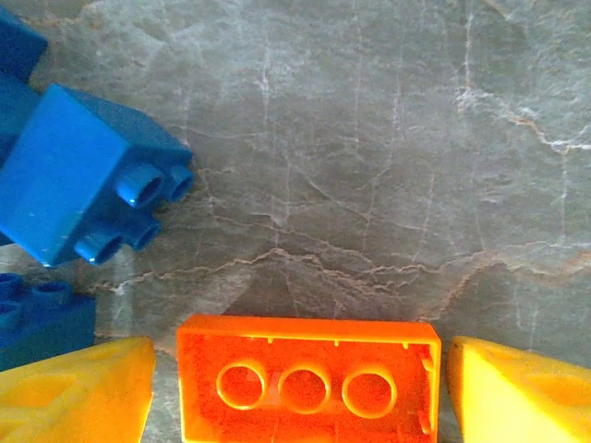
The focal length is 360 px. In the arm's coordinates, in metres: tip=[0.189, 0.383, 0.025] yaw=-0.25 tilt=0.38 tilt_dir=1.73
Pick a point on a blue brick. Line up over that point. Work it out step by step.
Blue brick: at (84, 179)
Going straight down, the gripper lands at: (300, 353)
Error right in the image ≈ -0.039 m
Error up in the image ≈ 0.046 m
Image right, in the arm's axes = (cos(yaw), sin(yaw)) = (cos(-0.25), sin(-0.25)) = (0.969, -0.247)
Image up, in the arm's axes = (-sin(yaw), cos(yaw)) = (0.247, 0.969)
Move = error right × image right + error up × image up = -0.039 × (0.969, -0.247) + 0.046 × (0.247, 0.969) = (-0.026, 0.054) m
New position = tip + move = (0.189, 0.383) + (-0.026, 0.054) = (0.163, 0.437) m
Length of the move = √((-0.026)² + 0.054²) = 0.060 m
Already lined up (within 0.02 m)? 0.060 ≥ 0.02, so no
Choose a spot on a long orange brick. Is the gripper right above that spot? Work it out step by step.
Long orange brick: at (307, 378)
Going straight down, the gripper lands at: (300, 353)
Error right in the image ≈ 0.002 m
Error up in the image ≈ -0.008 m
Image right, in the arm's axes = (cos(yaw), sin(yaw)) = (cos(-0.25), sin(-0.25)) = (0.969, -0.247)
Image up, in the arm's axes = (-sin(yaw), cos(yaw)) = (0.247, 0.969)
Move = error right × image right + error up × image up = 0.002 × (0.969, -0.247) + (-0.008) × (0.247, 0.969) = (0.000, -0.008) m
New position = tip + move = (0.189, 0.383) + (0.000, -0.008) = (0.189, 0.375) m
Length of the move = √(0.000² + (-0.008)²) = 0.008 m
Lined up (within 0.02 m)? 0.008 < 0.02, so yes
